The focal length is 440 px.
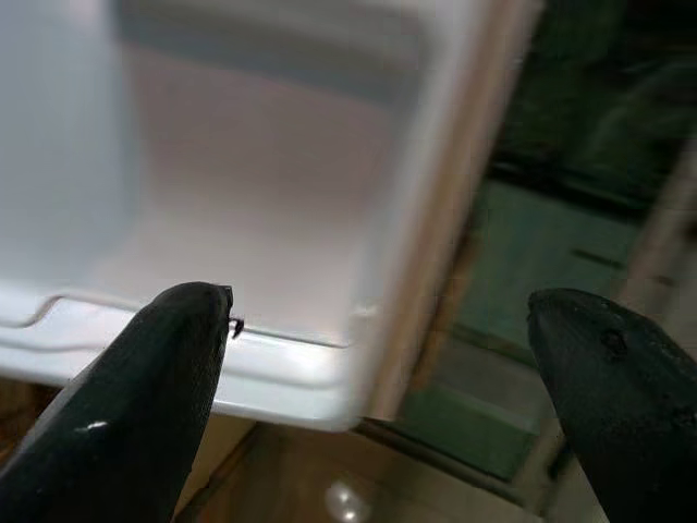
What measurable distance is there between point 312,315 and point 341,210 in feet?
0.263

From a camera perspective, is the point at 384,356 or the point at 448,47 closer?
the point at 448,47

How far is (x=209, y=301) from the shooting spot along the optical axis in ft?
0.278

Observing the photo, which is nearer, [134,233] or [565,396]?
[565,396]

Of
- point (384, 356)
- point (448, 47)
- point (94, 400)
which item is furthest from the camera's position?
point (384, 356)

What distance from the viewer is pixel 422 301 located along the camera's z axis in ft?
0.921

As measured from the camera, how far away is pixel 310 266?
303 millimetres

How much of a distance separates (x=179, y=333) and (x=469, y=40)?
0.206 meters

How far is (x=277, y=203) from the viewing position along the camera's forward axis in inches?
11.31

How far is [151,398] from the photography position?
0.205 ft

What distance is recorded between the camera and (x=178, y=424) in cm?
7.2

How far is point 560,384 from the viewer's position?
8.6cm

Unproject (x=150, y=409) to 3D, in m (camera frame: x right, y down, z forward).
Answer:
(-0.028, 0.022, 0.062)

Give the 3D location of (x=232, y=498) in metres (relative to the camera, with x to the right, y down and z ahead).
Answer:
(-0.244, 0.508, 0.921)

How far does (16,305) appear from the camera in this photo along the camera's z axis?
0.308 meters

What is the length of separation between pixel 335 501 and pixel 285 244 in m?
0.877

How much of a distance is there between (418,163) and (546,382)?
187mm

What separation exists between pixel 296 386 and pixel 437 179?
16.7 cm

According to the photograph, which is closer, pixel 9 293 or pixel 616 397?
pixel 616 397

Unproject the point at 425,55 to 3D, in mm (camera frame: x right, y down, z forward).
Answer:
(40, -104, 227)

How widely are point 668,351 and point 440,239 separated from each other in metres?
0.199

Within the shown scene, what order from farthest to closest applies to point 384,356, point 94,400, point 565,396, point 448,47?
point 384,356, point 448,47, point 565,396, point 94,400

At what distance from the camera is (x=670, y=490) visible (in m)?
0.062
